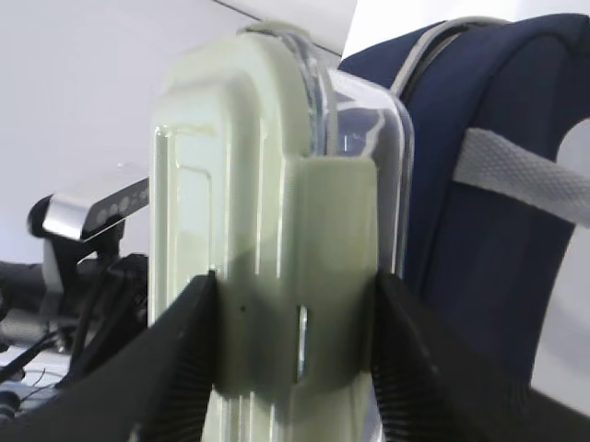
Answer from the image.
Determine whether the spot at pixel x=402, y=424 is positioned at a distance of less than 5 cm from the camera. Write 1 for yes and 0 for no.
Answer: 0
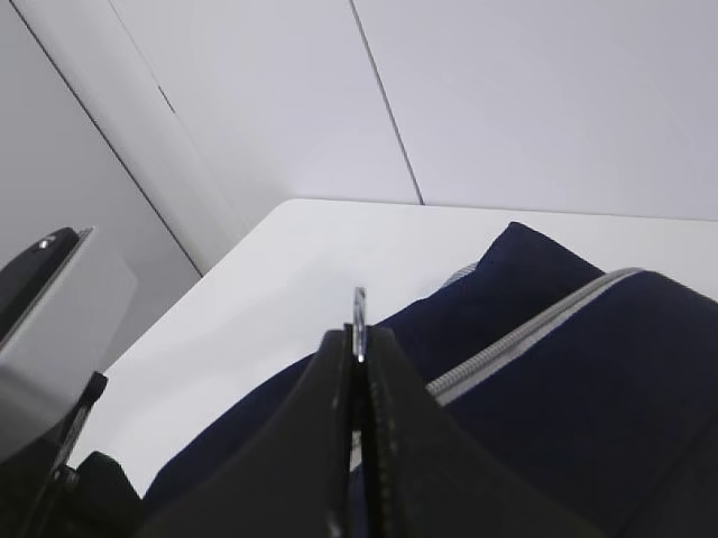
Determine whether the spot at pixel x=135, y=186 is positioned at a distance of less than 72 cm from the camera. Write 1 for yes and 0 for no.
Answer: 0
